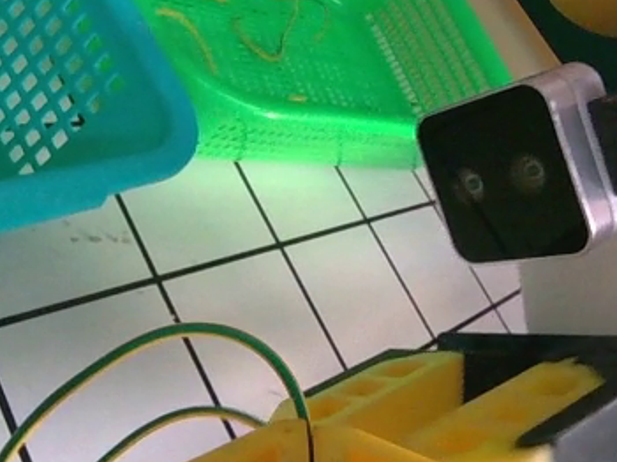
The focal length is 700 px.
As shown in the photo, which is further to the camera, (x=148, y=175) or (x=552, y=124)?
(x=148, y=175)

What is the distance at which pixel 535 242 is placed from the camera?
0.166 m

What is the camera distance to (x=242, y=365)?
0.379 m

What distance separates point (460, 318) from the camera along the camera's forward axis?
542 mm

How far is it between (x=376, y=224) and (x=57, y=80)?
281 millimetres

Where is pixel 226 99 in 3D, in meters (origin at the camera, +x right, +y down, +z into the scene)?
(-0.038, -0.062, 0.325)

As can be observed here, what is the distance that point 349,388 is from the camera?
0.511 feet

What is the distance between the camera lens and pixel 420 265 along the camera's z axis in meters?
0.541

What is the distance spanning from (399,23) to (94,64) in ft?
1.320

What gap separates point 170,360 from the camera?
35.0 centimetres

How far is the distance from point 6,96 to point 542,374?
28.0cm

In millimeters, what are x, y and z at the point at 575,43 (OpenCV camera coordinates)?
(256, -180, 666)

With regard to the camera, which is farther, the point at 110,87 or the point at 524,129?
the point at 110,87

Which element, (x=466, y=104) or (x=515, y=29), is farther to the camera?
(x=515, y=29)

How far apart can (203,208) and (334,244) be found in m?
0.107

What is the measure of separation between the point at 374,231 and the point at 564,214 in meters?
0.365

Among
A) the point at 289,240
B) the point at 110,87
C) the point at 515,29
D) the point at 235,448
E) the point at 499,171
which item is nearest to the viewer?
the point at 235,448

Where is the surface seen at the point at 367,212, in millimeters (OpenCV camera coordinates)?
(45, -14, 530)

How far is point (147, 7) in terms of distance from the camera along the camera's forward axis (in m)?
0.322

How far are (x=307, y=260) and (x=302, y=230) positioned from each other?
0.88 inches

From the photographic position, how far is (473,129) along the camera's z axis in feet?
0.552

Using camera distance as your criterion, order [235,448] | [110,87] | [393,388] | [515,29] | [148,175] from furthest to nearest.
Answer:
[515,29] > [110,87] > [148,175] > [393,388] > [235,448]

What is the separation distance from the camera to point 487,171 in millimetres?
169
